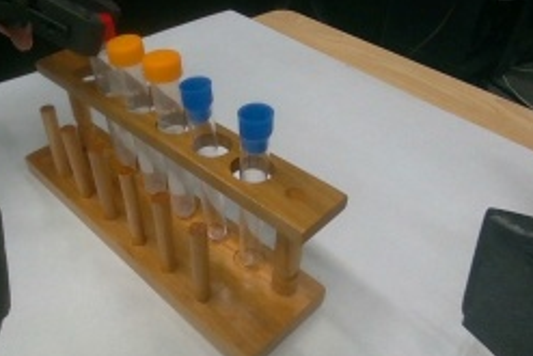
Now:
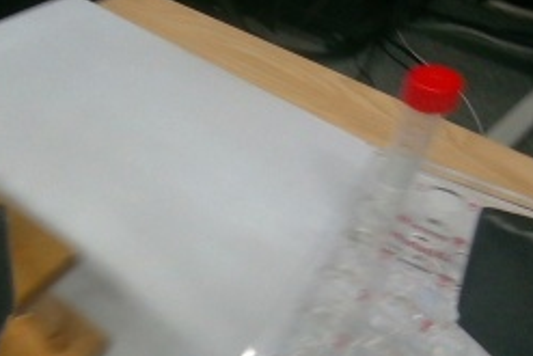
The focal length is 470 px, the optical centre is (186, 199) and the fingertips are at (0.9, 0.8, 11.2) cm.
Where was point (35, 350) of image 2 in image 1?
[268, 292]
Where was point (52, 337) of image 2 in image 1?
[288, 281]
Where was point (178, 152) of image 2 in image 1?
[356, 148]
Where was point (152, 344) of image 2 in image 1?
[359, 302]
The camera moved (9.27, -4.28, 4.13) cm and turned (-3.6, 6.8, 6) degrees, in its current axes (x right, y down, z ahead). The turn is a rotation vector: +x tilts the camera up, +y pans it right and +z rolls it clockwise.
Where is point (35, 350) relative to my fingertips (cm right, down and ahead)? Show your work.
In image 1: (268, 292)
Lens distortion: small
With the camera's turn undone = (268, 292) rotated by (3.6, -6.8, -6) degrees = (218, 255)
Shift in x = 218 - 35 = 183 px
Pixels from centre = 218 - 186 = 32 px
Depth = (focal length × move right - pixels from centre × move ahead) / shift = (470 × 9.27 - 32 × 4.13) / 183 = (4356.9 - 132.16) / 183 = 4224.74 / 183 = 23.1 cm
Right of the camera = (x - centre x) × depth / focal length = (35 - 186) × 23.1 / 470 = -7.4 cm
Down from the camera = (y - centre y) × depth / focal length = (350 - 199) × 23.1 / 470 = 7.4 cm
Offset = (right, down, depth) - fingertips = (-7.4, 7.4, 23.1) - (0.9, 0.8, 11.2) = (-8.3, 6.6, 11.9) cm
Would the fingertips close on that exact spot? no
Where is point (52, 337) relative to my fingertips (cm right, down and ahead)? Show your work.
In image 1: (288, 281)
Lens distortion: small
With the camera's turn undone = (288, 281) rotated by (3.6, -6.8, -6) degrees = (237, 242)
Shift in x = 237 - 52 = 185 px
Pixels from centre = 237 - 186 = 51 px
Depth = (focal length × move right - pixels from centre × move ahead) / shift = (470 × 9.27 - 51 × 4.13) / 185 = (4356.9 - 210.63) / 185 = 4146.27 / 185 = 22.4 cm
Right of the camera = (x - centre x) × depth / focal length = (52 - 186) × 22.4 / 470 = -6.4 cm
Down from the camera = (y - centre y) × depth / focal length = (337 - 199) × 22.4 / 470 = 6.6 cm
Offset = (right, down, depth) - fingertips = (-6.4, 6.6, 22.4) - (0.9, 0.8, 11.2) = (-7.3, 5.8, 11.2) cm
Would the fingertips close on that exact spot? no
